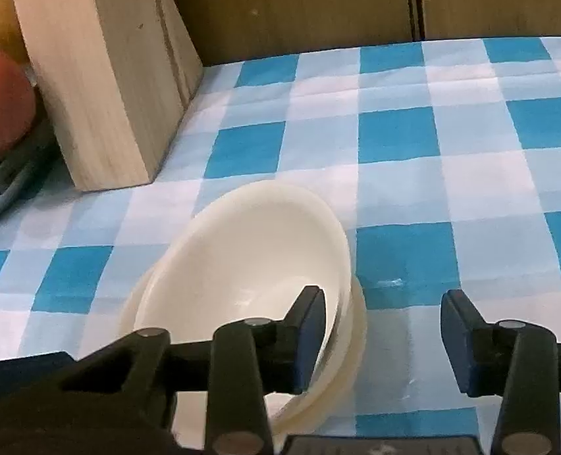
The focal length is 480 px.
[request] Depth reading at the point at (401, 158)?
A. 8.4 centimeters B. 16.4 centimeters C. 32.0 centimeters
[reply] C
[request] For the point at (429, 286) and the knife block seen at (95, 38), whose distance to the camera is larger?
A. the point at (429, 286) B. the knife block seen at (95, 38)
[reply] B
[request] Guess how far the point at (17, 221) is from the lens.
A. 21.0 centimeters B. 38.5 centimeters C. 11.5 centimeters
[reply] B
[request] In this picture, how far from the camera is the point at (281, 121)?
A. 80.4 centimeters B. 37.9 centimeters
[reply] B
[request] How much distance separates the camera from the point at (298, 271)?
A. 19.9 centimeters B. 38.6 centimeters C. 145.1 centimeters D. 74.9 centimeters
[reply] A
[request] Looking at this photo, what's the depth of the point at (556, 367)?
A. 7.3 centimeters B. 25.9 centimeters C. 13.7 centimeters
[reply] A
